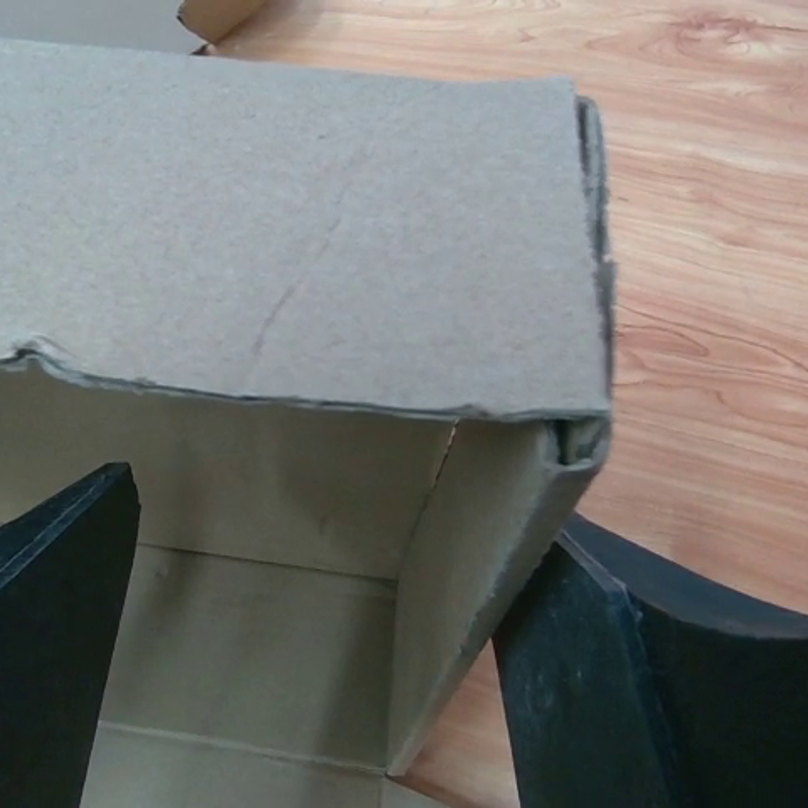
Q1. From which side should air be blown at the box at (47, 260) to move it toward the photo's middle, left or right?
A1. left

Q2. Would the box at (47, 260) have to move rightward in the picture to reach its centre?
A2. yes

